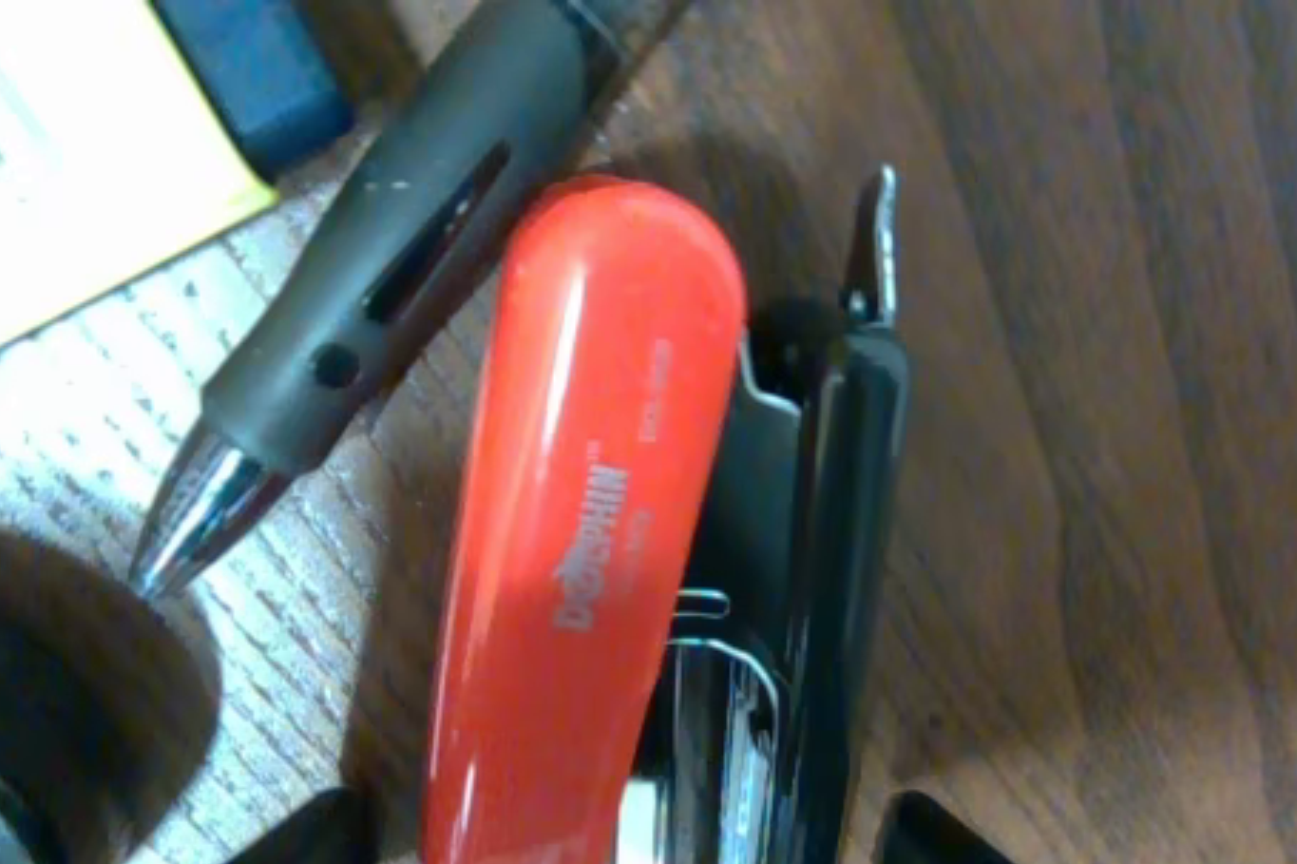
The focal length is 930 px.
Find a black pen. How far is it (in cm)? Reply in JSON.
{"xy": [480, 141], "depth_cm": 6.6}
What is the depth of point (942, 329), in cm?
8.7
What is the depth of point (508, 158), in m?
0.067
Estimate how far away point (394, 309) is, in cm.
7.0
